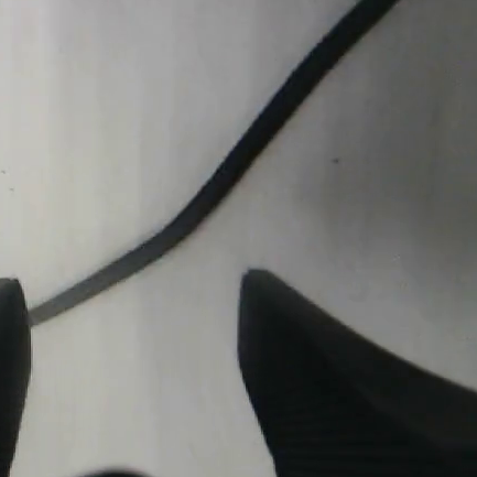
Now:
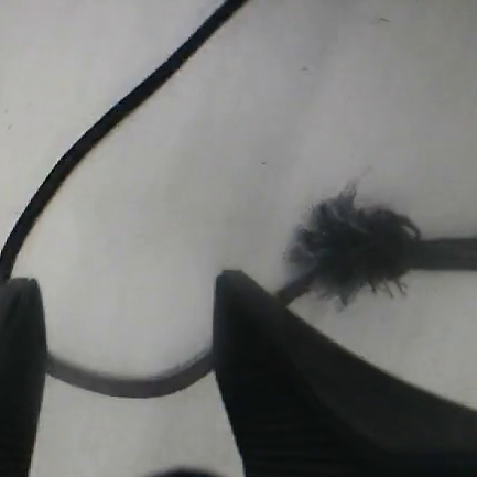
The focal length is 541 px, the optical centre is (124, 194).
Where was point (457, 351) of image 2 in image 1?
out of view
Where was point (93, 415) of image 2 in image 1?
out of view
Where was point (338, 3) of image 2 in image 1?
out of view
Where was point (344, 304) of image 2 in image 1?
out of view
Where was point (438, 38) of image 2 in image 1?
out of view
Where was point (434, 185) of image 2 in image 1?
out of view
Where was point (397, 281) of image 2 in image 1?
out of view
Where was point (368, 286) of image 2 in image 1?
out of view
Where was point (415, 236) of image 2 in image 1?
out of view
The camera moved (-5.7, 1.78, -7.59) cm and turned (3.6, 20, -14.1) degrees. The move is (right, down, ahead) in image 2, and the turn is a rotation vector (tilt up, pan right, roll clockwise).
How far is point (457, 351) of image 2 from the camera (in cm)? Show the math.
In image 1: out of view, so can't triangulate
Depth ≈ 23.2 cm
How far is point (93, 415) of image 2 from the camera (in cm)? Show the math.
In image 1: out of view, so can't triangulate
Depth ≈ 26.1 cm
